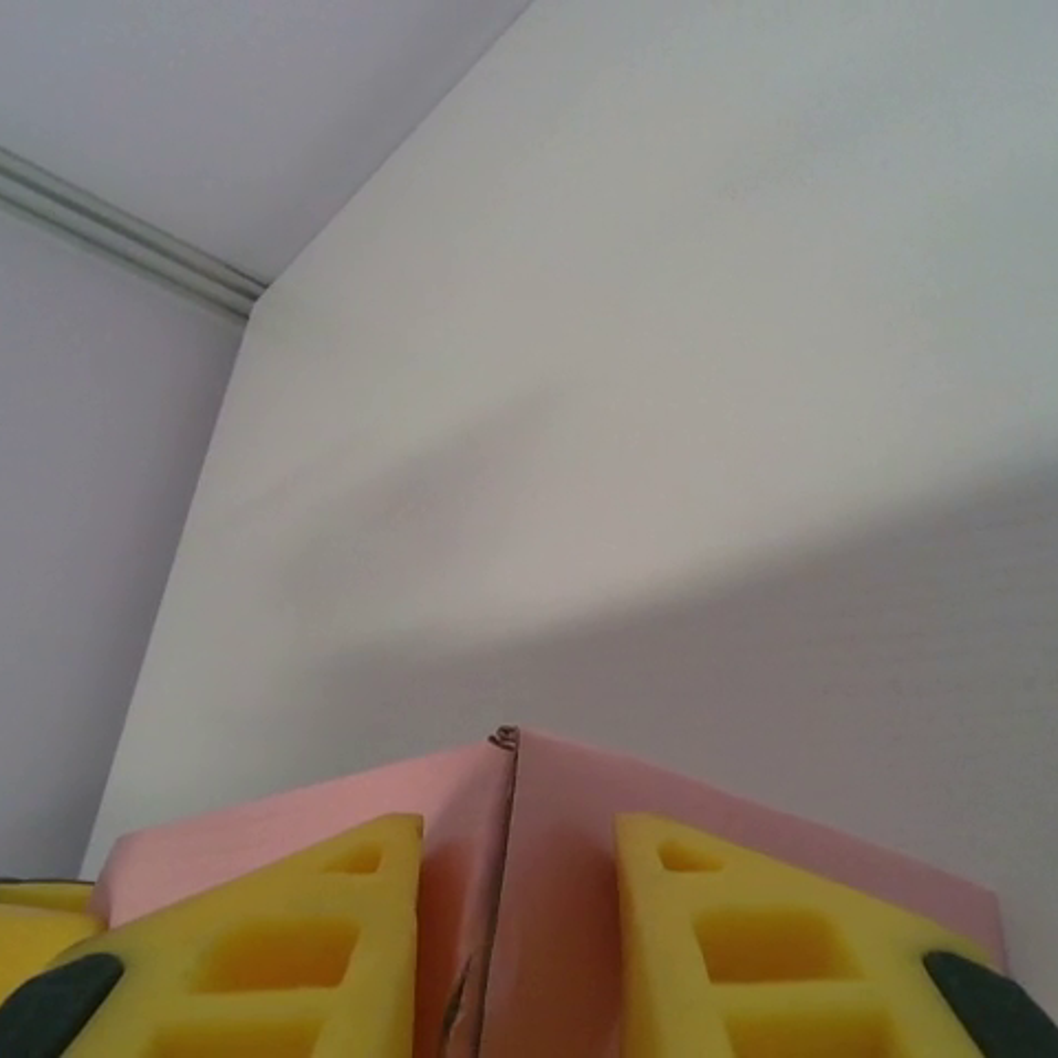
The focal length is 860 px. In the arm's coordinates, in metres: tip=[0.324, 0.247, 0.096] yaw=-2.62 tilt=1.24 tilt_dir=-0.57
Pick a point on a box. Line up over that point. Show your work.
Box: at (571, 794)
Going straight down, the gripper lands at: (527, 855)
Offset right in the image: about 0.009 m
Offset up in the image: about 0.005 m
Image right, in the arm's axes = (cos(yaw), sin(yaw)) = (cos(-2.62), sin(-2.62)) = (-0.867, -0.498)
Image up, in the arm's axes = (-sin(yaw), cos(yaw)) = (0.498, -0.867)
Move = offset right * image right + offset up * image up = 0.009 * (-0.867, -0.498) + 0.005 * (0.498, -0.867) = (-0.005, -0.009) m
New position = tip + move = (0.324, 0.247) + (-0.005, -0.009) = (0.319, 0.238) m
Length of the move = sqrt((-0.005)^2 + (-0.009)^2) = 0.010 m
Already lined up (within 0.02 m)? 0.010 < 0.02, so yes
